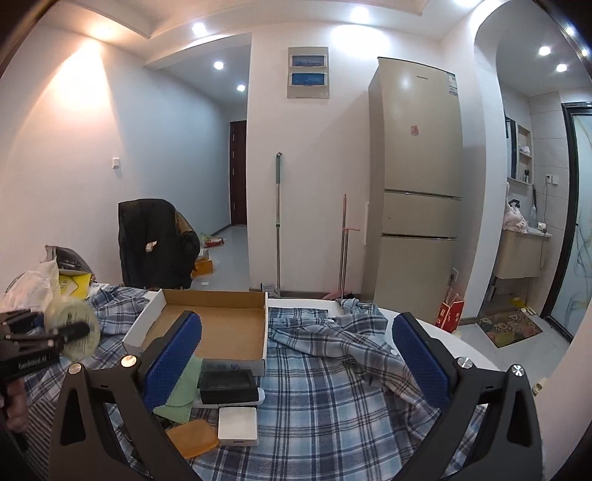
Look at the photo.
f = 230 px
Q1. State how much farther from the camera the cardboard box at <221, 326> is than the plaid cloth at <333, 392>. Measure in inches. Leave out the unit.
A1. 5.2

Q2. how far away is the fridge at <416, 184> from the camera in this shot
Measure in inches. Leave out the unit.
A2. 43.1

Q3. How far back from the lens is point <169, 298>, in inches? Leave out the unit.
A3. 17.2

